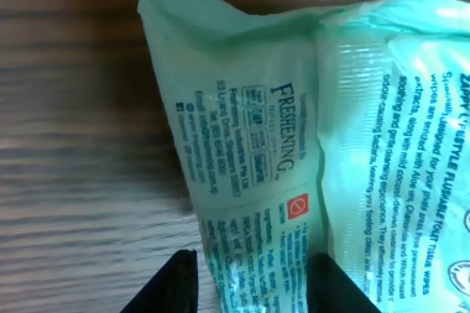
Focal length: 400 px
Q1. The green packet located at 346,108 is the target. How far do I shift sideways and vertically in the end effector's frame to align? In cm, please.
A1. You'd move 2.0 centimeters right and 3.9 centimeters up.

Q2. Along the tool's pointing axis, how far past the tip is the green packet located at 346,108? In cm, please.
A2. Roughly 0.8 centimeters.

